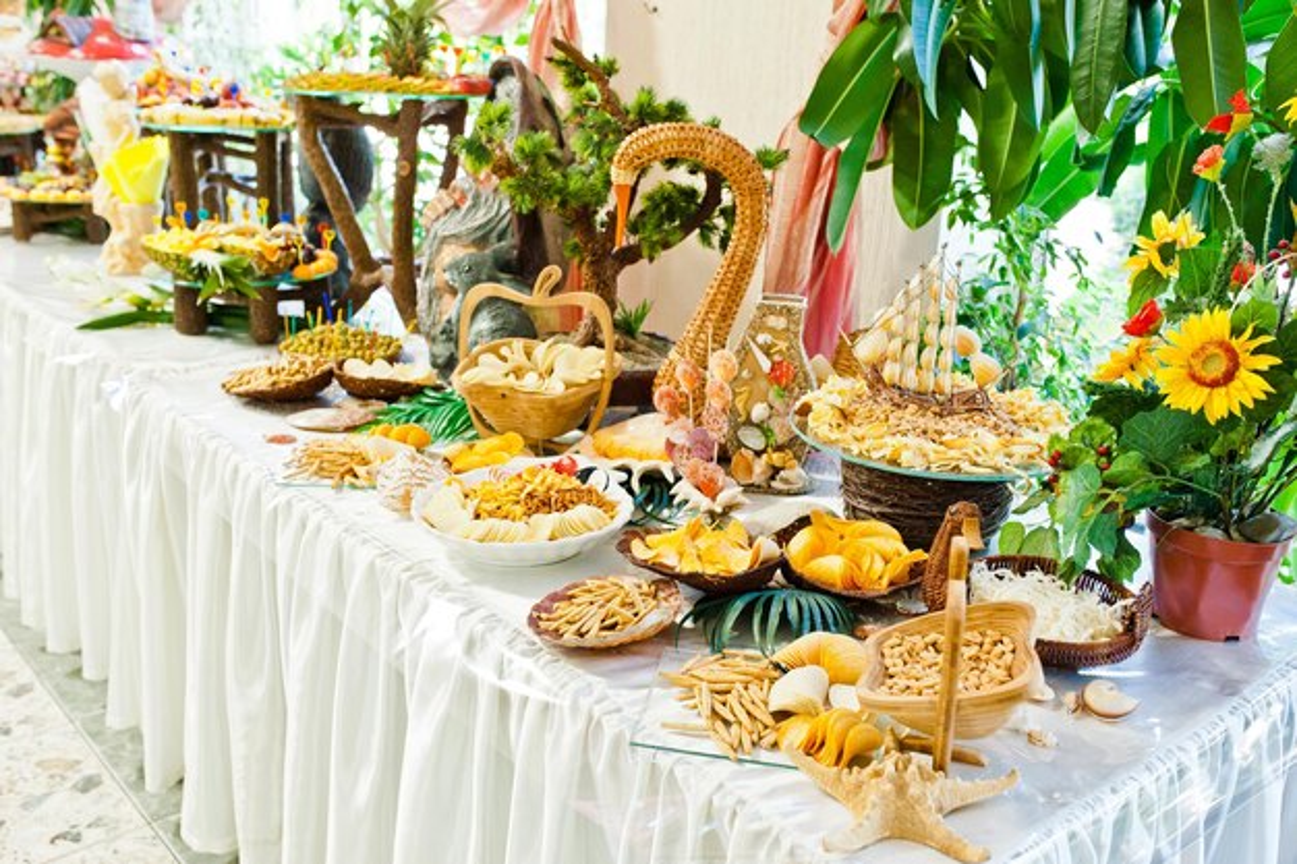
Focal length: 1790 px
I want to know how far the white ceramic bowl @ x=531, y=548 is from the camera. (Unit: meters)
Around 2.391m.

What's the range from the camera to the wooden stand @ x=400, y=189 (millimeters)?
Around 3546mm.

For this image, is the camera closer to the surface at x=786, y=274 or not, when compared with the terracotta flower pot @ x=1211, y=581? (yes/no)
No.

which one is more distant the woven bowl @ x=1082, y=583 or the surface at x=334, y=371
The surface at x=334, y=371.

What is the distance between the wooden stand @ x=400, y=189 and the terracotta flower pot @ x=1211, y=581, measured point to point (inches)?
Around 73.8in.

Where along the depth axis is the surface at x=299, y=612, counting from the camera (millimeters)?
Around 2676mm.

